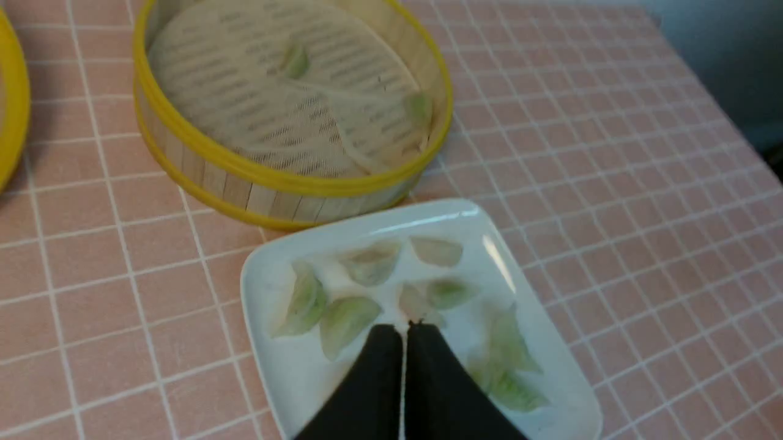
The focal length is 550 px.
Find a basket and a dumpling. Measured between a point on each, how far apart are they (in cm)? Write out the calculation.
Basket: at (281, 183), depth ≈ 39.0 cm
Dumpling: at (345, 317), depth ≈ 40.5 cm
Gap across the image ≈ 10.7 cm
Depth gap = 40.5 − 39.0 = 1.5 cm
Straight-line distance = √(gap across the image² + depth gap²) = √(10.7² + 1.5²) = 10.8 cm
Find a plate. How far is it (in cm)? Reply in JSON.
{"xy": [263, 286], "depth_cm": 39.2}
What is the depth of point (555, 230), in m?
0.55
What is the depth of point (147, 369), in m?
0.36
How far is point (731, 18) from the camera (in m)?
0.96
